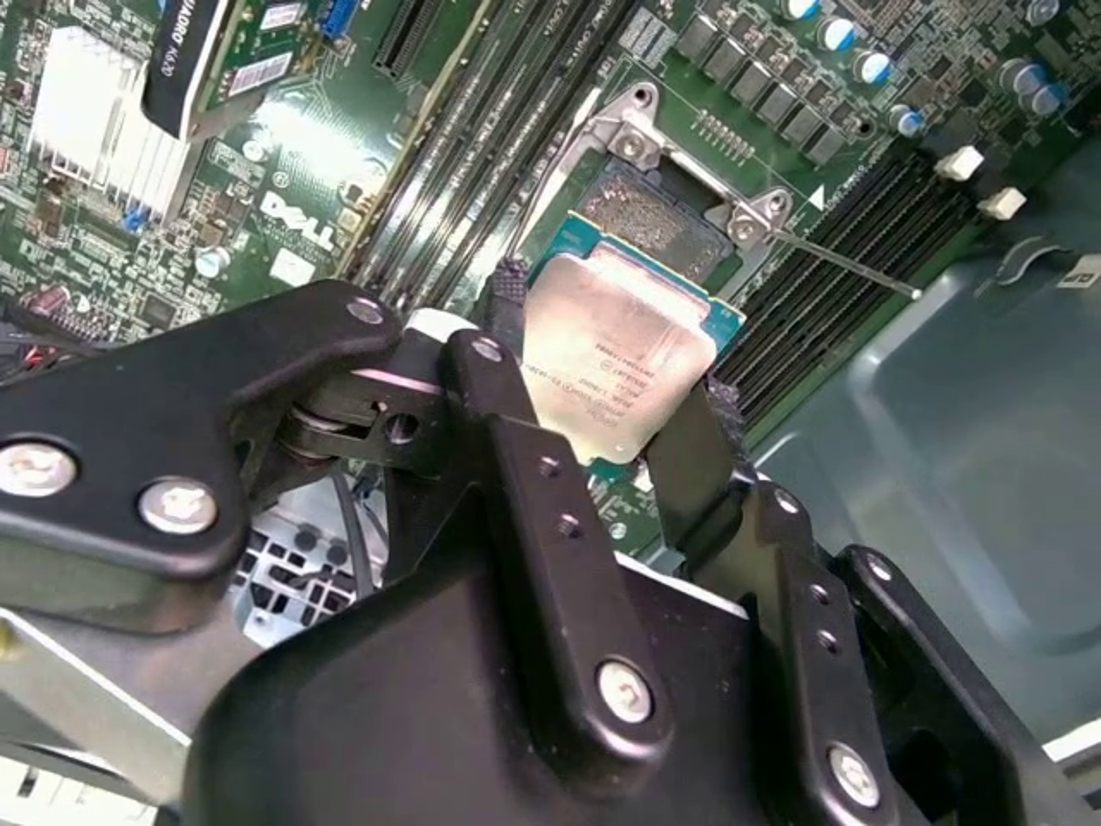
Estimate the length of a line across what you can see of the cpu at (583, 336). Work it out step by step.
Physical size ≈ 4.1 cm
Edges: (525, 300), (682, 399)
Size in pixels = √((682 - 525)² + (399 - 300)²) = 186 px
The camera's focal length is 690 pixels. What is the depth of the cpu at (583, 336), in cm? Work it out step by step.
Distance = focal length · physical size / size in pixels = 690 · 4.1 / 186 = 15.2 cm
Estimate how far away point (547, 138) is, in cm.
21.2
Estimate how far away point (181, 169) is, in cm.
21.5
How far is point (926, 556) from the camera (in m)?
0.186
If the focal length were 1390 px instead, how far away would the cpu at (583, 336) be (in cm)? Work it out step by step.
Distance = focal length · physical size / size in pixels = 1390 · 4.1 / 186 = 30.6 cm
